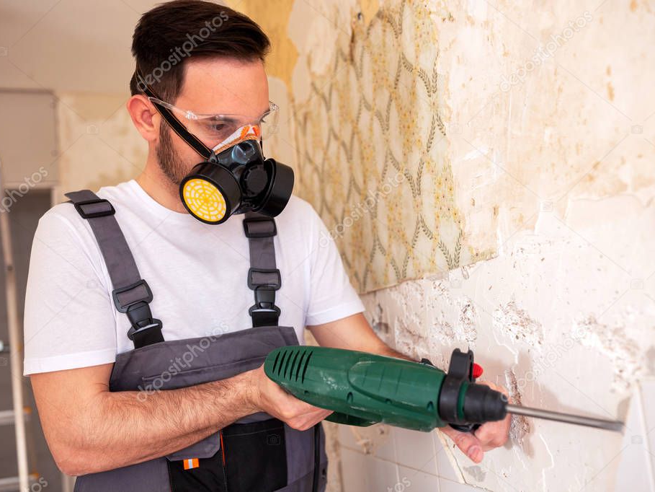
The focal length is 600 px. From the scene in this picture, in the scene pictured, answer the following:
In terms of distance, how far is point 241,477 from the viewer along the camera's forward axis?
123 cm

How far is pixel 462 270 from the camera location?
1.25 m

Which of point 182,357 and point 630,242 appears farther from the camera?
point 182,357

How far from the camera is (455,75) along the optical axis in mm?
1232

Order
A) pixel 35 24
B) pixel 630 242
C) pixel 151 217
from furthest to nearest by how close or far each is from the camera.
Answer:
pixel 35 24
pixel 151 217
pixel 630 242

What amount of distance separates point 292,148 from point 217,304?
127cm

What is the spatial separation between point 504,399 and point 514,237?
34 cm

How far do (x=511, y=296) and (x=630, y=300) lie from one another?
26cm

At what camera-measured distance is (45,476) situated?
344 cm

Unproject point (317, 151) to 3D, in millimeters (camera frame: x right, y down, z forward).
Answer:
(-37, -339, 2156)

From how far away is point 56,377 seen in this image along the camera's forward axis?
1.11 metres

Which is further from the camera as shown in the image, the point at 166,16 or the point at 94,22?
the point at 94,22

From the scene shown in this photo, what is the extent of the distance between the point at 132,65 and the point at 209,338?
8.42 feet

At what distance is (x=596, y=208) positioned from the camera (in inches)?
35.5

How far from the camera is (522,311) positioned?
1.07 m

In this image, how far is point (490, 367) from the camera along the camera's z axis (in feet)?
3.83

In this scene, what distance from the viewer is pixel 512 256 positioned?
1.09m

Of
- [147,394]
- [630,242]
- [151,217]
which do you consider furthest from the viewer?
[151,217]

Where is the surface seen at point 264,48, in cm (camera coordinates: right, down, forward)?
(-15, -46, 139)

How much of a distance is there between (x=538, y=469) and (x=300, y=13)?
1.82m

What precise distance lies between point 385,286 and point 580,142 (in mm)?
809

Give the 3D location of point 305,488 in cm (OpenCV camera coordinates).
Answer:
(-5, 54, 134)

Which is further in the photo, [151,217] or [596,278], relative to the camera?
[151,217]
